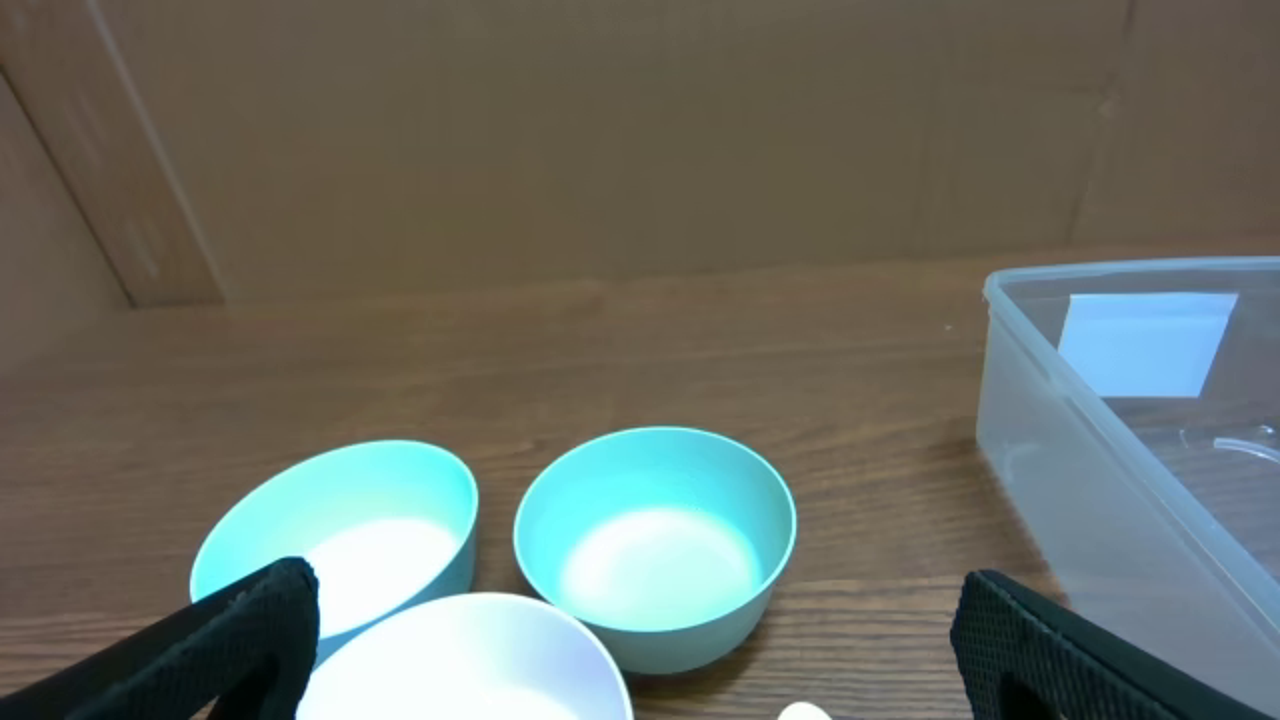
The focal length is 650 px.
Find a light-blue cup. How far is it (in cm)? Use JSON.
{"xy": [655, 519], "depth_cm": 33.2}
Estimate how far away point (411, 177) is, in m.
0.568
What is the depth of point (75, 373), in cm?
53.6
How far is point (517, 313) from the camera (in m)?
0.569
